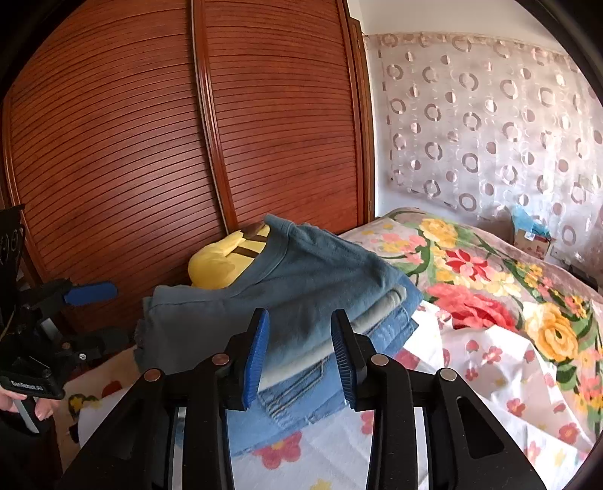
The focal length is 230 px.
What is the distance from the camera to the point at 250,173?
33.78 inches

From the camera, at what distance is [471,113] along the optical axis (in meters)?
1.072

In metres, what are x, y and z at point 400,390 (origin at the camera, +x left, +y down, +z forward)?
(-0.034, 0.040, 0.064)

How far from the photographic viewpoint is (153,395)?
2.45 inches

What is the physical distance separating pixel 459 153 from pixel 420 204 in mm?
572

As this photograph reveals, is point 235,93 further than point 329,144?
No

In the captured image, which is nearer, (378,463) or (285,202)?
(378,463)

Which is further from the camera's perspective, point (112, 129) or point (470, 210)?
point (470, 210)

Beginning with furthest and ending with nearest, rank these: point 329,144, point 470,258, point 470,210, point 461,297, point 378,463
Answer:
point 470,210, point 329,144, point 470,258, point 461,297, point 378,463

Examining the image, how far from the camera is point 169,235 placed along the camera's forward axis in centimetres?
75.4

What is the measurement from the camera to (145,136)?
0.574 metres

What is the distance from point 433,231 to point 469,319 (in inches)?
21.36

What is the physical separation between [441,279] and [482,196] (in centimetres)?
116.3

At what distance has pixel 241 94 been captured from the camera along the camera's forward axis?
0.703 m

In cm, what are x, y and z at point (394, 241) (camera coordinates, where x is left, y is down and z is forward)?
(-41.9, -10.0, 95.0)

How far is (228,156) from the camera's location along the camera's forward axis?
2.549 feet

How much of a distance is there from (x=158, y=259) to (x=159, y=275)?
0.196ft

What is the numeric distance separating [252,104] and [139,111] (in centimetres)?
41.4

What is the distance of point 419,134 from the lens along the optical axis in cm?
148.0

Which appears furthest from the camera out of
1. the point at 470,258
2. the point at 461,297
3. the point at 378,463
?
the point at 470,258

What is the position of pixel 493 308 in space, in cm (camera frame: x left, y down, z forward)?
(-63.5, 14.1, 56.8)

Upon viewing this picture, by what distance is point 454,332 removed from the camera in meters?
0.499

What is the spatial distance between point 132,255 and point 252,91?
2.410 feet
